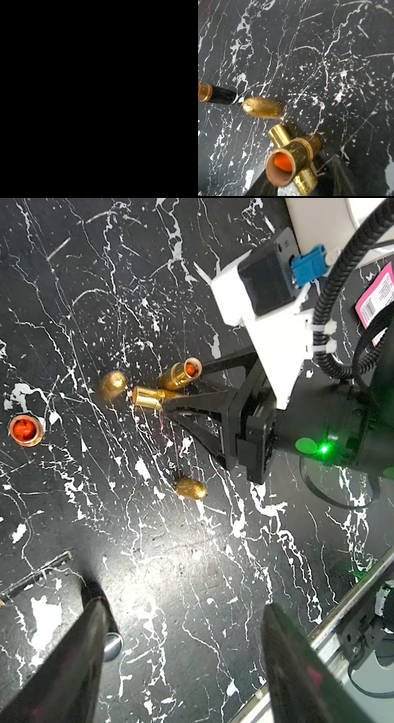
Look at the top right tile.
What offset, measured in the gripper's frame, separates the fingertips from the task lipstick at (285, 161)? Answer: Left by 1.2 centimetres, up by 3.1 centimetres and back by 2.2 centimetres
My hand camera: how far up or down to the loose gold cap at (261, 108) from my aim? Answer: Up by 3.8 centimetres
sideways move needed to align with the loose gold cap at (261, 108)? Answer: Left by 4.0 centimetres
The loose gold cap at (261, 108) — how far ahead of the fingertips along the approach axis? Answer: Roughly 2.1 centimetres
